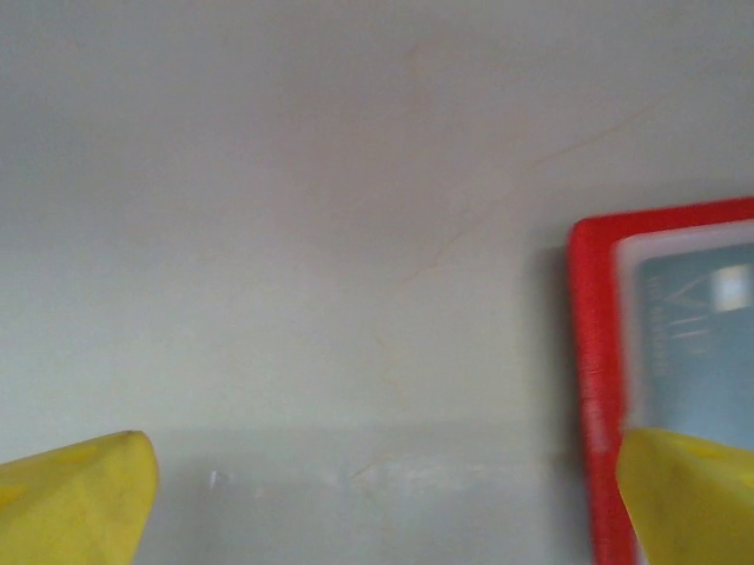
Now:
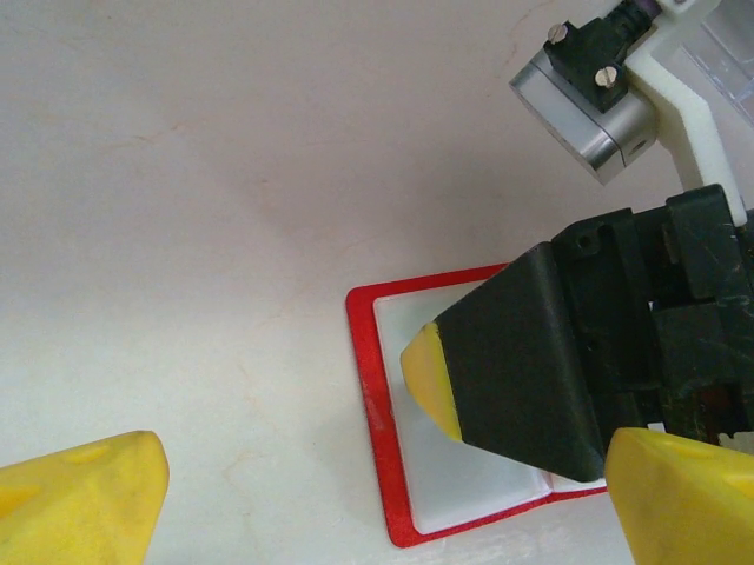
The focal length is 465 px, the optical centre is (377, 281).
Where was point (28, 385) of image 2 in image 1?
[110, 349]
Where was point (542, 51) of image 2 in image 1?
moved
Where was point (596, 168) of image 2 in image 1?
moved
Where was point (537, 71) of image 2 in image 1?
moved
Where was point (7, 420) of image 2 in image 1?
[91, 391]
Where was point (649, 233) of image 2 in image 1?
moved
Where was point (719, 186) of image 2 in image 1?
moved
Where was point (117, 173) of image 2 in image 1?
[198, 47]
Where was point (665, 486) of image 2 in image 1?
on the gripper
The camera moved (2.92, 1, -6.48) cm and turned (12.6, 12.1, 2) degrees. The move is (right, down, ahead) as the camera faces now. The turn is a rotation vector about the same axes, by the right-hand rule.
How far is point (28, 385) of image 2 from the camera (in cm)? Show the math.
Same point in image 1: (110, 349)
Lens distortion: small
Corrected for the turn = (110, 349) rotated by (-12.6, -12.1, -2) degrees = (-62, 495)
Shift in y = 495 − 385 = 110 px
Pixels from centre = 495 − 281 = 214 px
Depth = (focal length × move down − pixels from centre × move ahead) ÷ shift = (465 × 1 − 214 × (-6.48)) ÷ 110 = (465 − (-1386.72)) ÷ 110 = 1851.72 ÷ 110 = 16.8 cm
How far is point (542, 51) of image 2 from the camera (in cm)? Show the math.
Same point in image 1: it moved, so can't triangulate
Estimated depth ≈ 13.6 cm
